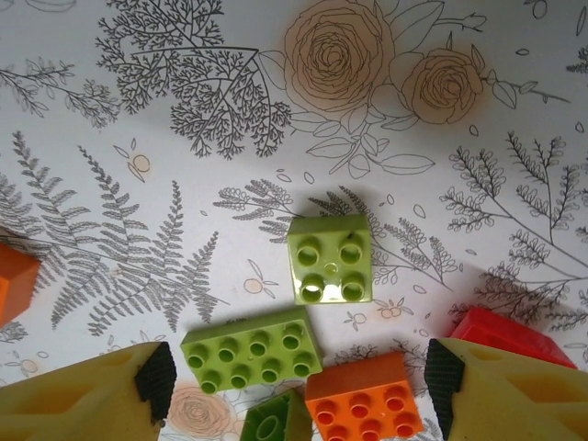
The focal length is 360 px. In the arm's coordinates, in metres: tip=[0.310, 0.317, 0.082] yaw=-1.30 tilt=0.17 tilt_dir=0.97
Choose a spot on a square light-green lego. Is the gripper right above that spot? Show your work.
Square light-green lego: at (331, 258)
Spot straight below the gripper: (312, 273)
Offset right in the picture ≈ 0.007 m
Offset up in the picture ≈ 0.005 m
Picture right, in the arm's axes = (cos(yaw), sin(yaw)) = (cos(-1.30), sin(-1.30)) = (0.267, -0.964)
Picture up, in the arm's axes = (-sin(yaw), cos(yaw)) = (0.964, 0.267)
Move = offset right × picture right + offset up × picture up = 0.007 × (0.267, -0.964) + 0.005 × (0.964, 0.267) = (0.007, -0.005) m
Target = tip + move = (0.310, 0.317) + (0.007, -0.005) = (0.317, 0.312) m
Length of the move = √(0.007² + (-0.005)²) = 0.009 m
Lined up (within 0.02 m)? 0.009 < 0.02, so yes
